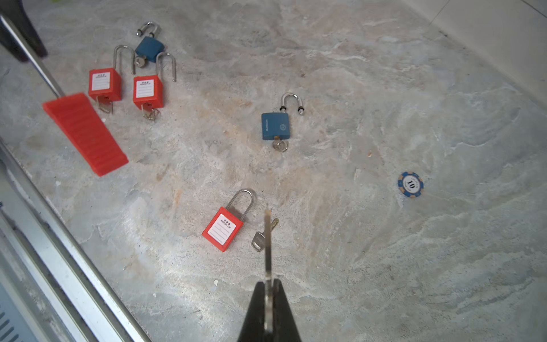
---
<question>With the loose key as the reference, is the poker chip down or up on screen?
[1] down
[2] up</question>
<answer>[2] up</answer>
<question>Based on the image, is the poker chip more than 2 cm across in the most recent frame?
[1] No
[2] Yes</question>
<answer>[2] Yes</answer>
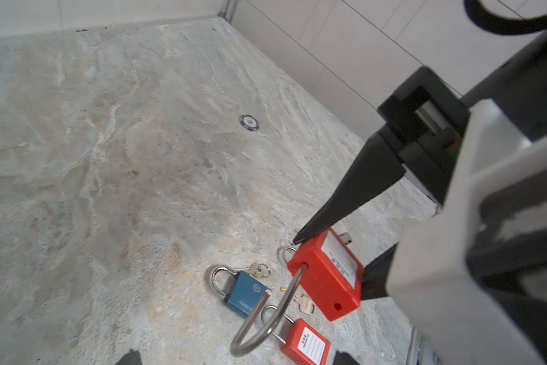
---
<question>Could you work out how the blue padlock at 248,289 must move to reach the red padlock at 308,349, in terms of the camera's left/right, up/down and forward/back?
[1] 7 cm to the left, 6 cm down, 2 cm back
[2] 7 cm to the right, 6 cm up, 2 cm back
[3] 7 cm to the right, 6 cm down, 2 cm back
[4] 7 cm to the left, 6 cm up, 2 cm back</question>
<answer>[3] 7 cm to the right, 6 cm down, 2 cm back</answer>
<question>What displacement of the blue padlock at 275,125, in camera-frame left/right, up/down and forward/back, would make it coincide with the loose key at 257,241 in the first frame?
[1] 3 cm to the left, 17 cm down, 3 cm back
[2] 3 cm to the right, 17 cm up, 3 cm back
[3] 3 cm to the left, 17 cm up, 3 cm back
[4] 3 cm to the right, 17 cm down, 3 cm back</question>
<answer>[1] 3 cm to the left, 17 cm down, 3 cm back</answer>
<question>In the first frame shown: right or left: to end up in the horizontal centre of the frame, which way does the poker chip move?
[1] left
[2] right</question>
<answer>[1] left</answer>
